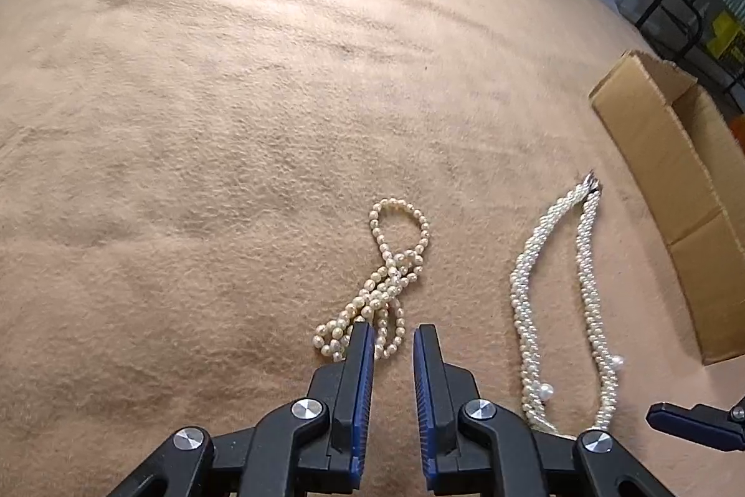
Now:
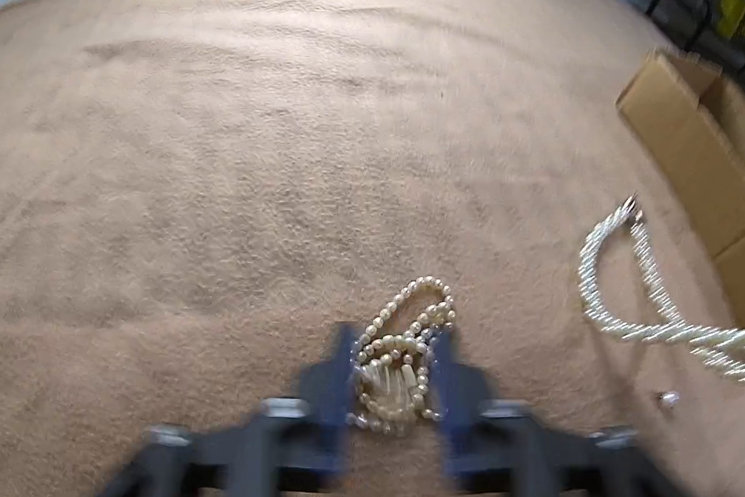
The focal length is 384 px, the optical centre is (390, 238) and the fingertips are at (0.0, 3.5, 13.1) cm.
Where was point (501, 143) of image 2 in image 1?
[476, 115]
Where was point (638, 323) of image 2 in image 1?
[591, 291]
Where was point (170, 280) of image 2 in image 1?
[164, 204]
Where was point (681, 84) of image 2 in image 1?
[652, 81]
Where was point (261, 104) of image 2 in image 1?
[260, 58]
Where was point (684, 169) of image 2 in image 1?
[647, 161]
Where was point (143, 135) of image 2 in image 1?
[147, 76]
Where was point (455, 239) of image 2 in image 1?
[426, 191]
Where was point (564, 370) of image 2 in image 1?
[519, 320]
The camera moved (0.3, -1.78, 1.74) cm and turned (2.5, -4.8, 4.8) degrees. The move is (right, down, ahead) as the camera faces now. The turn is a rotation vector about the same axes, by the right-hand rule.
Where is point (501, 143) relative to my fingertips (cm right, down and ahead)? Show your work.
In image 1: (476, 115)
Lens distortion: too large to triangulate
Depth ≈ 21.5 cm
Right of the camera ≈ 6.6 cm
Down from the camera ≈ -5.6 cm
From the fingertips = (right, down, depth) − fingertips = (6.6, -5.6, 21.5) − (0.0, 3.5, 13.1) = (6.6, -9.1, 8.4) cm
Between the fingers? no
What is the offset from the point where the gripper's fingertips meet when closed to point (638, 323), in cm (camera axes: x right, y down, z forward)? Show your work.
In image 1: (591, 291)
Lens distortion: too large to triangulate
Depth ≈ 17.1 cm
Right of the camera ≈ 13.3 cm
Down from the camera ≈ 4.6 cm
From the fingertips = (right, down, depth) − fingertips = (13.3, 4.6, 17.1) − (0.0, 3.5, 13.1) = (13.3, 1.1, 4.0) cm
Between the fingers? no
